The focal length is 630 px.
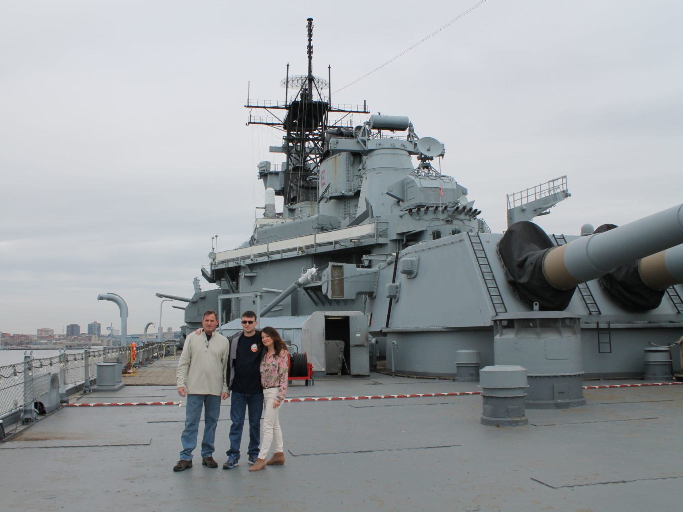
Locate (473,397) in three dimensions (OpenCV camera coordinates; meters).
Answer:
(1.95, 2.09, 9.36)

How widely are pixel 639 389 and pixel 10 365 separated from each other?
8.89 metres

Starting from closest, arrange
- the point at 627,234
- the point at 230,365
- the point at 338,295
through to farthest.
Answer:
the point at 230,365, the point at 627,234, the point at 338,295

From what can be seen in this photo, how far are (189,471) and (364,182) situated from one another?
16.9 metres

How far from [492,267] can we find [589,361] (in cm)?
236

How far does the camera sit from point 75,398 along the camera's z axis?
10126 mm

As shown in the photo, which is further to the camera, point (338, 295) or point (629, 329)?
point (338, 295)

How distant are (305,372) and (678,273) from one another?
6.66 m

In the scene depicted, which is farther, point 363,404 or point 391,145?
point 391,145

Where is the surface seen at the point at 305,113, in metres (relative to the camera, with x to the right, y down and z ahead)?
(-2.26, -8.97, 39.39)

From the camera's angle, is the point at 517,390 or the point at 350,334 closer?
the point at 517,390

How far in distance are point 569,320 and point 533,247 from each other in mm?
3403

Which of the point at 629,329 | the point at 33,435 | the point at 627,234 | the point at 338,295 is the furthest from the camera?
the point at 338,295

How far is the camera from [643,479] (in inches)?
169

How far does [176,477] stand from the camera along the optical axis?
4.58m

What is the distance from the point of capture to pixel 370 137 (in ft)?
76.4

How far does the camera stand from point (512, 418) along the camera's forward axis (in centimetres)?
661

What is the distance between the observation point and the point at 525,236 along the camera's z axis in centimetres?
1147

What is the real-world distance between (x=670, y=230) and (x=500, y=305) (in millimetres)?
4122

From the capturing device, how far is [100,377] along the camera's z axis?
450 inches

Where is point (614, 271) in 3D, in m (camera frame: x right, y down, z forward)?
(5.03, 0.29, 11.72)

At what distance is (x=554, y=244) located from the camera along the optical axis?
1217cm

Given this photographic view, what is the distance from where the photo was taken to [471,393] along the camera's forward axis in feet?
32.2
